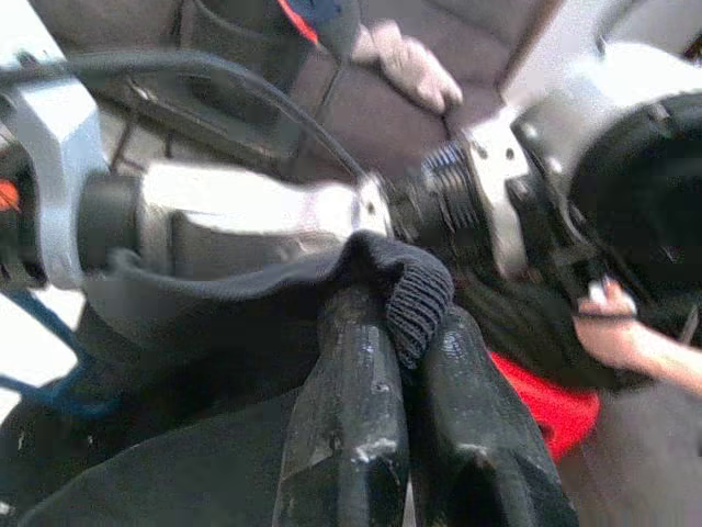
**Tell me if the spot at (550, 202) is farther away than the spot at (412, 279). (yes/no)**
Yes

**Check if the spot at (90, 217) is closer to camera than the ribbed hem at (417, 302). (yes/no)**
No

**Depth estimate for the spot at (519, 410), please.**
63 millimeters

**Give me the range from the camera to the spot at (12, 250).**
171 millimeters

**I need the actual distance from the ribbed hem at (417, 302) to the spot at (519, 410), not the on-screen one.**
22 millimeters

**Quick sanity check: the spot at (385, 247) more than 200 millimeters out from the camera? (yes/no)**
No

